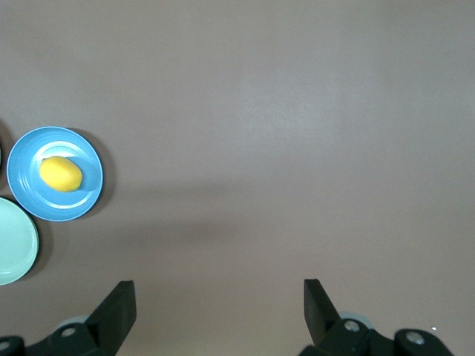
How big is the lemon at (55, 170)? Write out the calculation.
Real size ~ 7.9 cm
Edge pixels: (41, 164), (80, 183)
Apparent size = sqrt((80 - 41)**2 + (183 - 164)**2) = 43 px
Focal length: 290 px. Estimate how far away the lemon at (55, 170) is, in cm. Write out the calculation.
Distance = focal length * real size / apparent size = 290 * 7.9 / 43 = 53.3 cm
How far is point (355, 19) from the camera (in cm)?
56.4
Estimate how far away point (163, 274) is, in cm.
63.6
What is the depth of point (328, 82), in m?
0.580
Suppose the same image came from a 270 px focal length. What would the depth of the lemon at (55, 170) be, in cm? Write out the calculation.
Distance = focal length * real size / apparent size = 270 * 7.9 / 43 = 49.6 cm
